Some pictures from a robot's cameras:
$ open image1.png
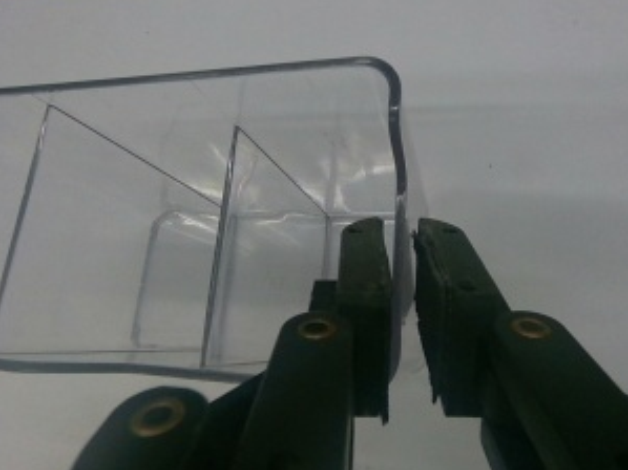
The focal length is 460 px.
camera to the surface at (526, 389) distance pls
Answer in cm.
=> 5.8 cm.
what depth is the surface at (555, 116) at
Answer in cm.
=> 16.8 cm.
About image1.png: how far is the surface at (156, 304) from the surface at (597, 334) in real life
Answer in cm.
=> 17.6 cm.
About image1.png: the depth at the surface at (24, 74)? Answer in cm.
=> 27.3 cm.
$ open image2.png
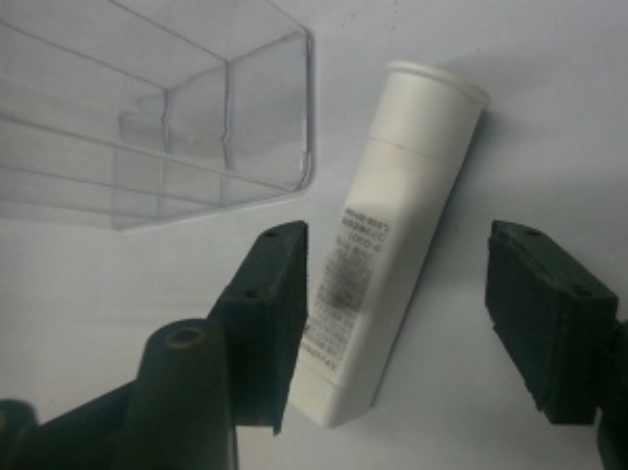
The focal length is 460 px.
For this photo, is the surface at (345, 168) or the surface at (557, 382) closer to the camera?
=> The surface at (557, 382).
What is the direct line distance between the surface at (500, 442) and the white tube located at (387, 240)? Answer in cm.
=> 5.6 cm.
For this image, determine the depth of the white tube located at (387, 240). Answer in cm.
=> 10.9 cm.
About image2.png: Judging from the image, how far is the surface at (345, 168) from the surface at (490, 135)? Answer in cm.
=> 4.7 cm.
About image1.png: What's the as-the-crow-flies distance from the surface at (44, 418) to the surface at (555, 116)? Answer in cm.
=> 24.9 cm.
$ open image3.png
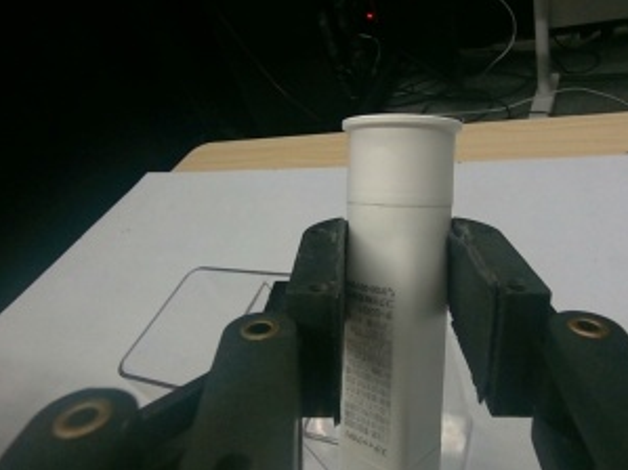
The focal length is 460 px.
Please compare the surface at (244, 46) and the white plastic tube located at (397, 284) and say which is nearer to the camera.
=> The white plastic tube located at (397, 284).
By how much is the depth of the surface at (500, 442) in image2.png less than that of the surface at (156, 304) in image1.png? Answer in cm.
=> 10.1 cm.
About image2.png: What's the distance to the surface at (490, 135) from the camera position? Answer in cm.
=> 11.5 cm.
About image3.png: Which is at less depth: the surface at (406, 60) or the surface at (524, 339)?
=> The surface at (524, 339).
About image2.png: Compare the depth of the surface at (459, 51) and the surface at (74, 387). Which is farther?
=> The surface at (74, 387).
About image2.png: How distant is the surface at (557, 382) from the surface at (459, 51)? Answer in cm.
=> 9.2 cm.
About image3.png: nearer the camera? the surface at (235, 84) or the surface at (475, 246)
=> The surface at (475, 246).
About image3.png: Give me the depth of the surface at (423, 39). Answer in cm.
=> 168.1 cm.
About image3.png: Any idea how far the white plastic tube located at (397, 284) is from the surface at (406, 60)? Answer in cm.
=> 198.7 cm.
